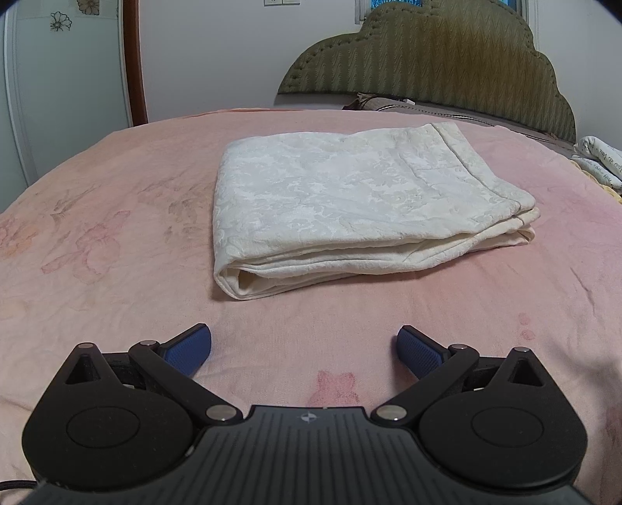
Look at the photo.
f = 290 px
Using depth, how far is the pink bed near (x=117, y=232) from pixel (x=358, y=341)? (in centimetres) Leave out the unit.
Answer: 23.7
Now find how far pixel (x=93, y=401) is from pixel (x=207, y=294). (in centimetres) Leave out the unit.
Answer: 13.2
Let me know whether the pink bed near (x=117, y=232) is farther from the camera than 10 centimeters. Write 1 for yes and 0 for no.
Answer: 1
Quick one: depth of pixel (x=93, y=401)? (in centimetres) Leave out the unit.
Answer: 5.2
